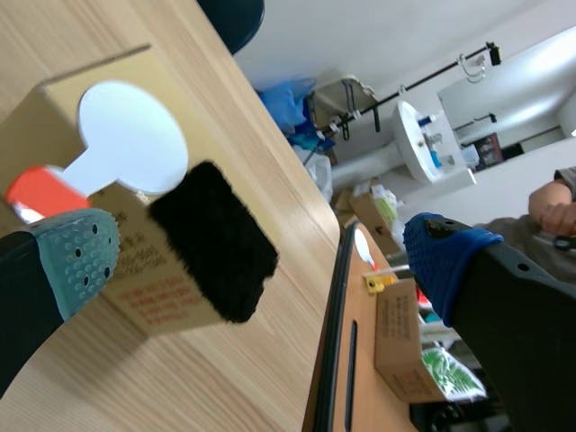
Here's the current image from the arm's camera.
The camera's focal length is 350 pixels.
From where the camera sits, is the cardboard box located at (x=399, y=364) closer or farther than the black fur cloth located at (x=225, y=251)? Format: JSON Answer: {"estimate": "farther"}
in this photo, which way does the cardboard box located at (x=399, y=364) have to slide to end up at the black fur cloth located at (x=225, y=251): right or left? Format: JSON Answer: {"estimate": "left"}
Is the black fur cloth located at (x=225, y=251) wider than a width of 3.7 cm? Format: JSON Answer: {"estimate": true}
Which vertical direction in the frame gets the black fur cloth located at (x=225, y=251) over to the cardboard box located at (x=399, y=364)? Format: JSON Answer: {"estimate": "down"}
